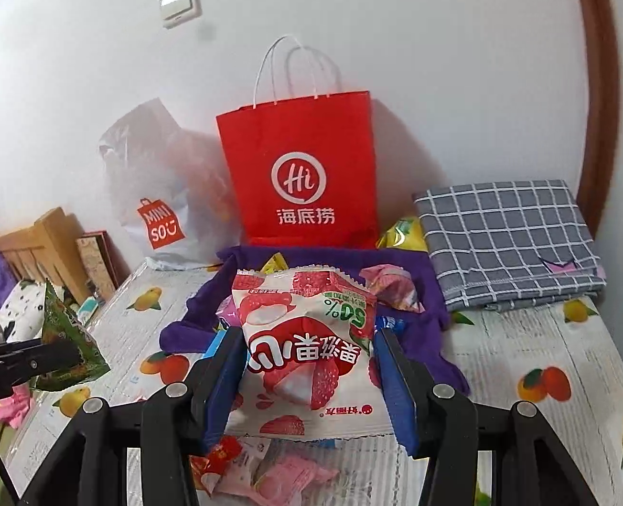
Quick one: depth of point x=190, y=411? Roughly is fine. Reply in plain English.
The photo places point x=190, y=411 at a depth of 3 inches.

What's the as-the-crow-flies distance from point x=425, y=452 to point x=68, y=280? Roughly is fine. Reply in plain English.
The real-world distance between point x=425, y=452 and point x=68, y=280 is approximately 45 inches.

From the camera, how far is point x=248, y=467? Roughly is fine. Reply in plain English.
The camera sees point x=248, y=467 at a depth of 9 inches.

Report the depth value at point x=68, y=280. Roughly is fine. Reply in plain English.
The camera is separated from point x=68, y=280 by 30 inches.

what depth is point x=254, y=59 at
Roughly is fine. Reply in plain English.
From the lens, point x=254, y=59 is about 17 inches away.

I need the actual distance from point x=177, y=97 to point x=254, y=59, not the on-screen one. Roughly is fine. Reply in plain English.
The distance separating point x=177, y=97 and point x=254, y=59 is roughly 7 inches.

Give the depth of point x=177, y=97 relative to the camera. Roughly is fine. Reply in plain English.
The photo places point x=177, y=97 at a depth of 19 inches.

